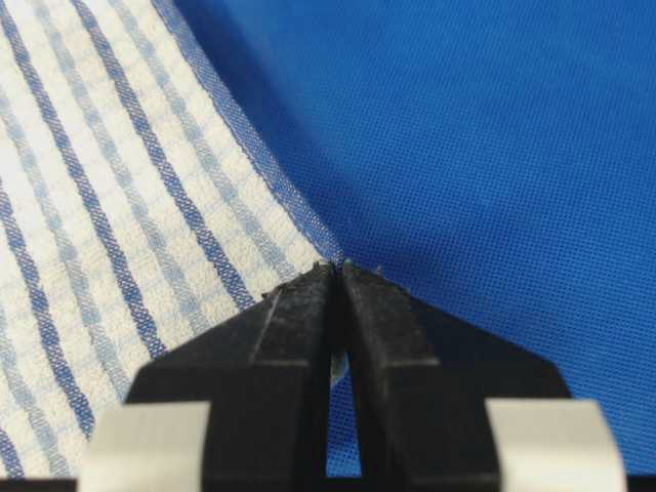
### What depth would a depth sensor at the camera report for pixel (x=463, y=281) (centimetres)? Answer in JSON.
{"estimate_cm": 19}

### Between pixel (x=562, y=287) and pixel (x=503, y=325), how far is it (centimetres)? Answer in JSON.
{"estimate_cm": 2}

### Report the point-to-point distance between pixel (x=591, y=295) and pixel (x=528, y=265). (Unit: centimetres) Answer in JSON.
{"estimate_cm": 2}

### the depth at pixel (x=503, y=325) (centimetres)? Answer in JSON.
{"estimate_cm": 19}

### how about pixel (x=562, y=287), is it farther than 30 cm from the camera
Answer in JSON.
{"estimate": false}

### How far away from the viewer does pixel (x=360, y=107) sit (centimetres)? Answer in JSON.
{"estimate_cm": 20}

